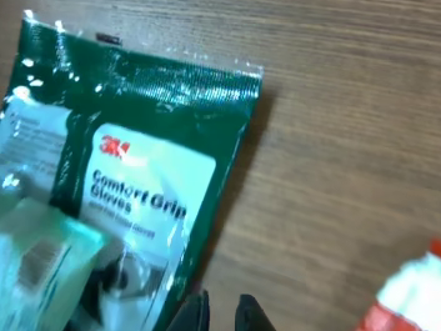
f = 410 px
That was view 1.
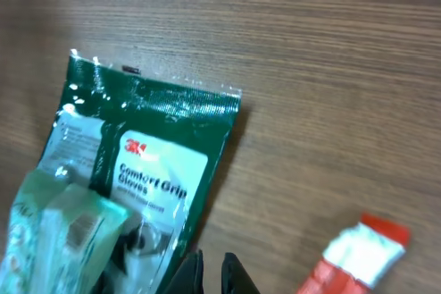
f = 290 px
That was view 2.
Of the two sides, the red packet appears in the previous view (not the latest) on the right.
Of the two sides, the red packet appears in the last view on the right.
